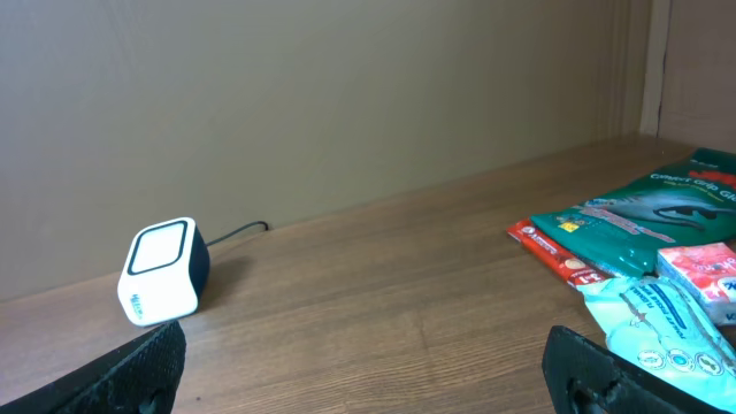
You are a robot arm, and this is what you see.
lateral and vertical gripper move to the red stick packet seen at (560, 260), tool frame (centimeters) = 20.1 right; 14.0 down
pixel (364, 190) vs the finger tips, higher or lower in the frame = higher
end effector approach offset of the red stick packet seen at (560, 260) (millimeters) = 256
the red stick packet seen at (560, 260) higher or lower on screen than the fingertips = higher
